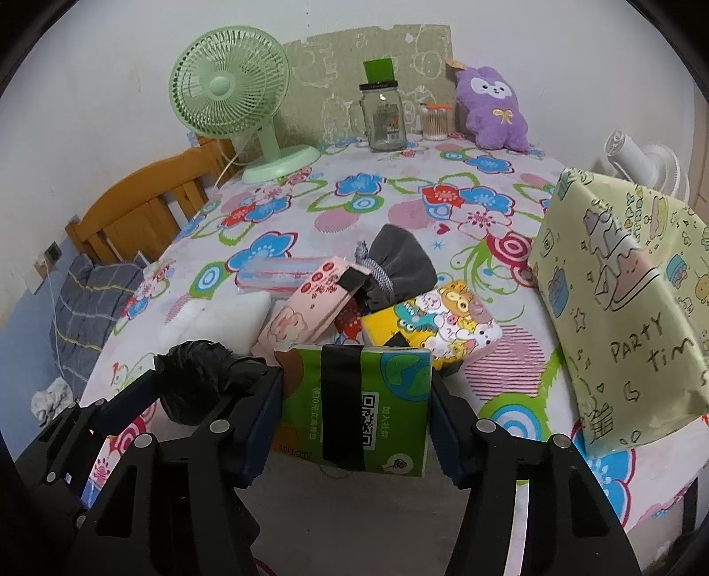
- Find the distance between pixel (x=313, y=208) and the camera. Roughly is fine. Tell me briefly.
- Pixel (x=313, y=208) has a depth from the camera of 33 centimeters.
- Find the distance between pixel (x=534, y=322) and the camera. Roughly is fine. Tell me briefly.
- Pixel (x=534, y=322) has a depth from the camera of 16 centimeters.
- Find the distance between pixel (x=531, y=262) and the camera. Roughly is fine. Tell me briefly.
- Pixel (x=531, y=262) has a depth from the camera of 18 centimeters.
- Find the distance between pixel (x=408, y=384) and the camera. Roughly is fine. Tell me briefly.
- Pixel (x=408, y=384) has a depth from the camera of 10 centimeters.
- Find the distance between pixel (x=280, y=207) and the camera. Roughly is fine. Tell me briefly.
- Pixel (x=280, y=207) has a depth from the camera of 36 centimeters.
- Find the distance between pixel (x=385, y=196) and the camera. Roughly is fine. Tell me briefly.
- Pixel (x=385, y=196) has a depth from the camera of 32 centimeters.
